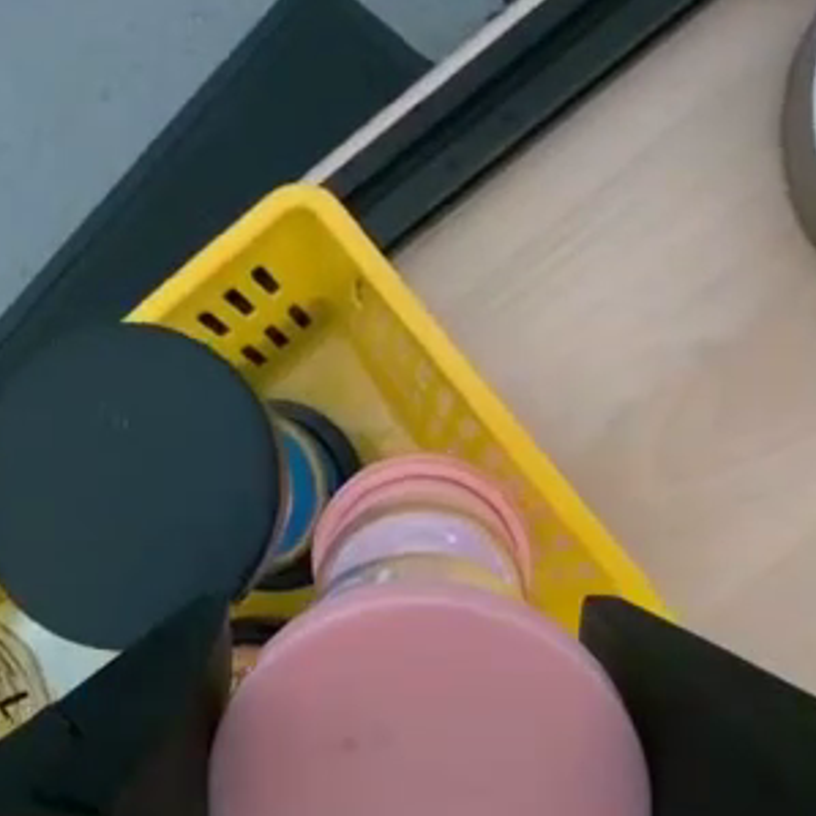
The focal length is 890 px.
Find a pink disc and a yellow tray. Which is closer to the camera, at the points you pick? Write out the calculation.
Pink disc: pixel (429, 776), depth: about 8.0 cm
Yellow tray: pixel (290, 296), depth: about 19.4 cm
Comparison: 8.0 < 19.4
Closer to the camera: pink disc
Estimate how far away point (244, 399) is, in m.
0.116
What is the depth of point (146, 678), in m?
0.082
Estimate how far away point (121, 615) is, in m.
0.117
